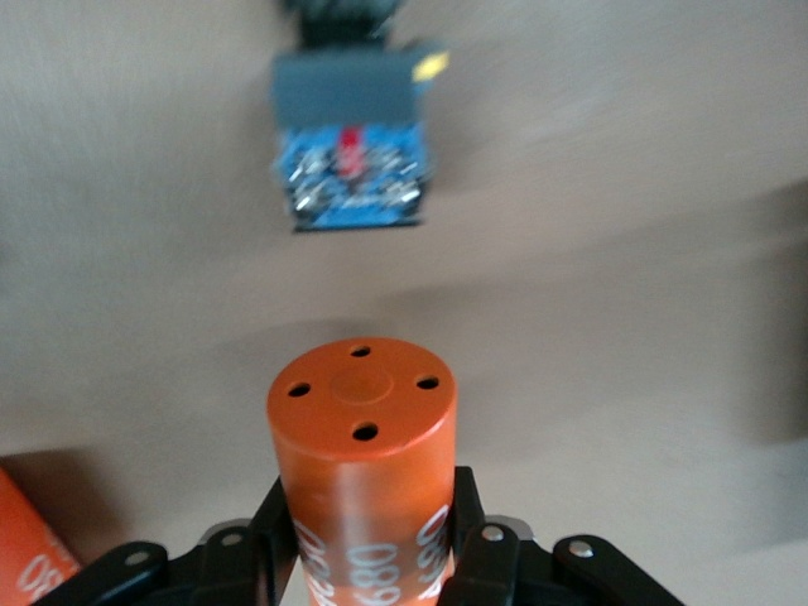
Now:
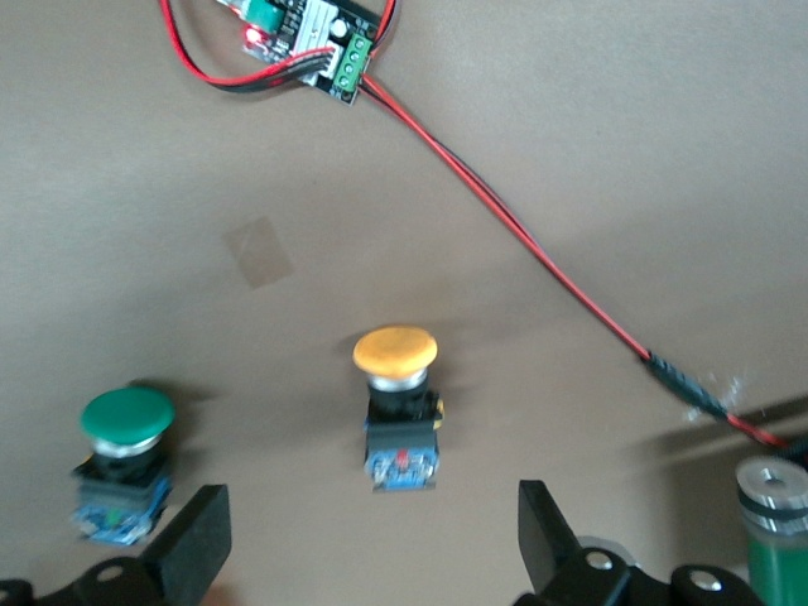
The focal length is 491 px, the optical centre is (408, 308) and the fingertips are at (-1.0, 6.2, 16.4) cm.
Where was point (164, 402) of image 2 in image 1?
out of view
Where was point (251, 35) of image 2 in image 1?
out of view
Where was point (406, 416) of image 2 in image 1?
[360, 26]
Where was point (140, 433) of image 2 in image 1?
out of view
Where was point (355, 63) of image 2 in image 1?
out of view
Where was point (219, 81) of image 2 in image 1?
out of view
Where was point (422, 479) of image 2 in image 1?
[394, 213]
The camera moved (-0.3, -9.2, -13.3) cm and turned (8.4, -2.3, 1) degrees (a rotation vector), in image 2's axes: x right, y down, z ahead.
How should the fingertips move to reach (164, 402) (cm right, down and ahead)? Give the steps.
In image 1: out of view, so can't triangulate
Depth by eye ≈ 24.5 cm
Right of the camera = (x − centre x) × depth ÷ focal length = (164 − 408) × 24.5 ÷ 491 = -12.2 cm
Down from the camera = (y − centre y) × depth ÷ focal length = (402 − 308) × 24.5 ÷ 491 = 4.7 cm
Offset = (right, down, depth) − fingertips = (-12.2, 4.7, 24.5) − (-1.0, 6.2, 16.4) = (-11.2, -1.5, 8.1) cm
If I closed now, would that point be between the fingertips? no
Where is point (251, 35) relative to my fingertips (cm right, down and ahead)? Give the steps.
In image 1: out of view, so can't triangulate
Depth by eye ≈ 19.4 cm
Right of the camera = (x − centre x) × depth ÷ focal length = (251 − 408) × 19.4 ÷ 491 = -6.2 cm
Down from the camera = (y − centre y) × depth ÷ focal length = (35 − 308) × 19.4 ÷ 491 = -10.8 cm
Offset = (right, down, depth) − fingertips = (-6.2, -10.8, 19.4) − (-1.0, 6.2, 16.4) = (-5.2, -17.0, 3.0) cm
If I closed now, would that point be between the fingertips? no
